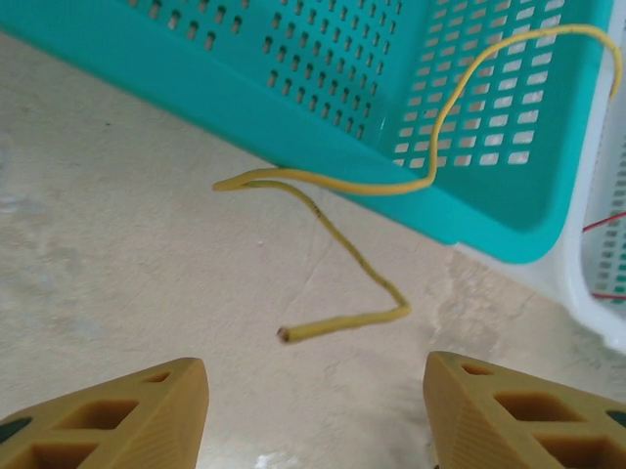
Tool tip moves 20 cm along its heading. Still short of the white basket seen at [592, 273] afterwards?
Yes.
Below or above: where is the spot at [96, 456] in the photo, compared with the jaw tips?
Below.
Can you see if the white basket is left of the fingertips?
No.
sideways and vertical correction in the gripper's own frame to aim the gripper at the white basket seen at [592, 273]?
Right by 26.5 cm and down by 11.9 cm.
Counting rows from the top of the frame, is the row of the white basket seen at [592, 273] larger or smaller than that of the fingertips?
Smaller.
